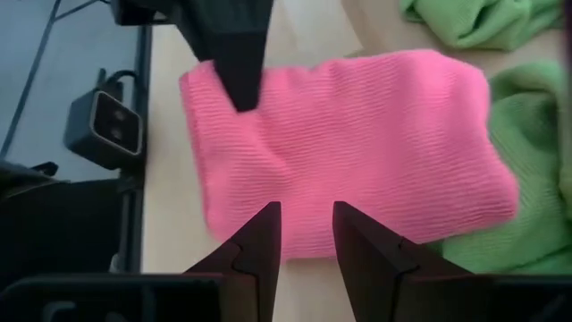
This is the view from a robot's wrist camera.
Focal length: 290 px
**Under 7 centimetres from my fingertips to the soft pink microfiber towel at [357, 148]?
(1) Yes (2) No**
1

